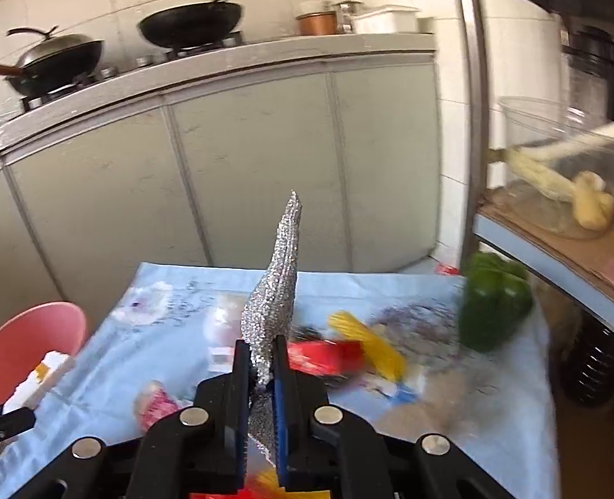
### The foam block at pixel <45, 376> or the spot at <274, 277>: which one is farther away from the camera?
[A] the foam block at pixel <45, 376> [B] the spot at <274, 277>
[A]

### Measure the silver foil bubble sheet at pixel <277, 293> to the green pepper at pixel <492, 304>, straight line.
[A] 21 inches [B] 9 inches [C] 14 inches
[B]

### Depth to the green pepper at pixel <492, 304>, please.
[A] 23 inches [B] 108 inches [C] 50 inches [D] 11 inches
[D]

### How far back is the spot at <78, 0> relative to the silver foil bubble sheet at pixel <277, 293>, as seen by the camera?
[A] 26 inches [B] 15 inches
[A]

### I need the actual distance from the foam block at pixel <45, 376> to the spot at <51, 156>, not the on-screen one.
[A] 47 inches [B] 23 inches [C] 11 inches [D] 97 inches
[B]

